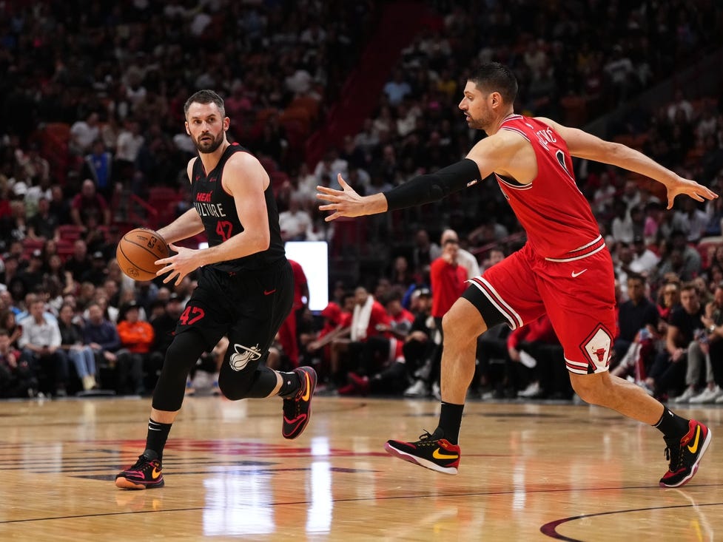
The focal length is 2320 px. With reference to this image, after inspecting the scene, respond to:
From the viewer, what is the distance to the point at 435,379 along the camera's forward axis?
30.1 meters

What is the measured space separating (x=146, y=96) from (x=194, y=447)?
3165 centimetres

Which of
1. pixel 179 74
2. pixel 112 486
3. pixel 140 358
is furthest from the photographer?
pixel 179 74

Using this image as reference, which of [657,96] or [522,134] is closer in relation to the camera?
[522,134]

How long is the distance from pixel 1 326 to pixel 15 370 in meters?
0.70

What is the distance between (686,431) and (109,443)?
248 inches

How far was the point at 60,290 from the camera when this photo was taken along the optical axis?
33.9m

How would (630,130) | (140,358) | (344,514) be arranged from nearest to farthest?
(344,514) → (140,358) → (630,130)

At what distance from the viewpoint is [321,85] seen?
50.0 meters

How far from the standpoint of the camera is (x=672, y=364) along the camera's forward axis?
85.4 feet

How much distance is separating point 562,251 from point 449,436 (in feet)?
3.79

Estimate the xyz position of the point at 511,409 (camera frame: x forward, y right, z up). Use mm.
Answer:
(25212, 1635, -1506)

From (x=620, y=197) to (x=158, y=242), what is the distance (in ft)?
79.6

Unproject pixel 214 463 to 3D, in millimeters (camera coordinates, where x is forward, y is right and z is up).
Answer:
(13879, -877, -1152)

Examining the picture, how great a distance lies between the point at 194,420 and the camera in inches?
874

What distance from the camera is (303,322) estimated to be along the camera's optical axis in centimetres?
3432

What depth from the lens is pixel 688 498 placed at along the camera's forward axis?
34.9 ft

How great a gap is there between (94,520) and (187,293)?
962 inches

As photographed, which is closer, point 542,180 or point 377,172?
point 542,180

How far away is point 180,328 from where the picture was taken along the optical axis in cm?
1193

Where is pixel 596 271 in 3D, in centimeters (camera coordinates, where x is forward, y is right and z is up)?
(1148, 117, 0)

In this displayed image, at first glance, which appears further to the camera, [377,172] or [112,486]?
[377,172]

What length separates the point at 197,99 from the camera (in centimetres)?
1188
